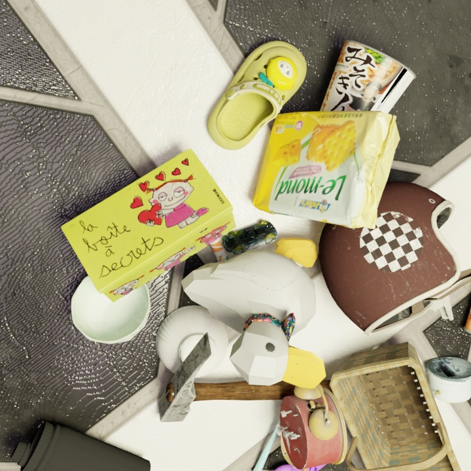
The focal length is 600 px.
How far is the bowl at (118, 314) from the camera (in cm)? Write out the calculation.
Edges: (70, 309), (150, 309)
Physical size ≈ 12.0 cm
Size in the image = 150 - 70 = 80 px
Distance = focal length · physical size / size in the image = 600 · 12.0 / 80 = 90.0 cm
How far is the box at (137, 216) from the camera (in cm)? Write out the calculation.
Edges: (82, 266), (217, 184)
Physical size ≈ 22.9 cm
Size in the image = √((217 - 82)² + (266 - 184)²) = 158 px
Distance = focal length · physical size / size in the image = 600 · 22.9 / 158 = 87.0 cm
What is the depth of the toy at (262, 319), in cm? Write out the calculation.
Edges: (295, 238), (296, 386)
Physical size ≈ 21.4 cm
Size in the image = √((296 - 295)² + (386 - 238)²) = 148 px
Distance = focal length · physical size / size in the image = 600 · 21.4 / 148 = 86.8 cm
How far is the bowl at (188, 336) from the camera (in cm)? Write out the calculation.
Edges: (156, 341), (229, 341)
Physical size ≈ 11.5 cm
Size in the image = 229 - 156 = 73 px
Distance = focal length · physical size / size in the image = 600 · 11.5 / 73 = 94.5 cm
